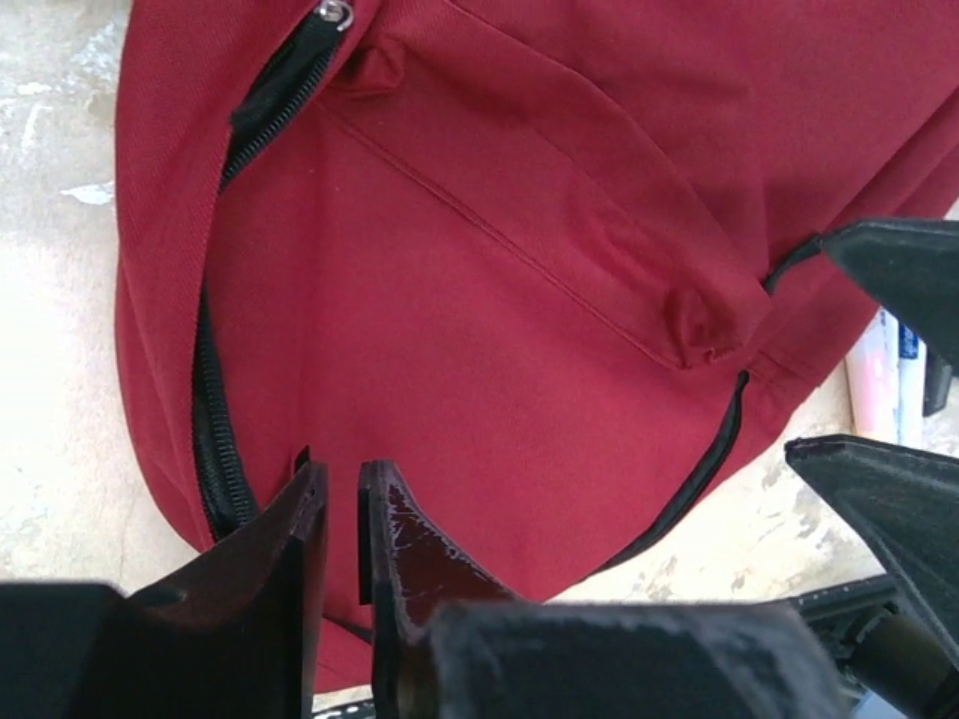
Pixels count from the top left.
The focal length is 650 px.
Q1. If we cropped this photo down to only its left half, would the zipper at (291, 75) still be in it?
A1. Yes

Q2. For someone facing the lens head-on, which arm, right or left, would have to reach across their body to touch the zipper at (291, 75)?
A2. Left

